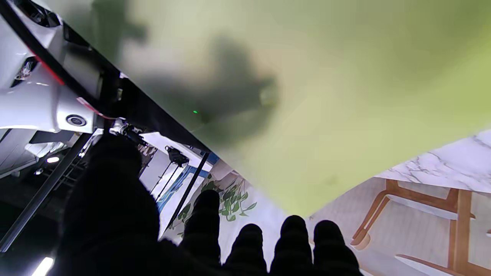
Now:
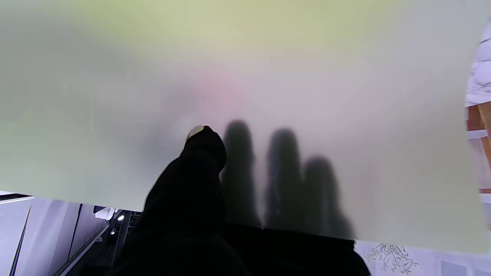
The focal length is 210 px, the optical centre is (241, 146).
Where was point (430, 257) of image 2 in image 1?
out of view
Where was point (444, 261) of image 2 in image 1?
out of view
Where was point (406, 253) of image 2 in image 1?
out of view
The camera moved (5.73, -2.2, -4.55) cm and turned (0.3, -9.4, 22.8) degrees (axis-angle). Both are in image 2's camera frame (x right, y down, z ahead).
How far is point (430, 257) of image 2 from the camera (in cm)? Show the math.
Same point in image 1: out of view, so can't triangulate
Depth ≈ 40.3 cm
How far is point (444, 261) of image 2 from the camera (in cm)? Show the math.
Same point in image 1: out of view, so can't triangulate
Depth ≈ 38.4 cm
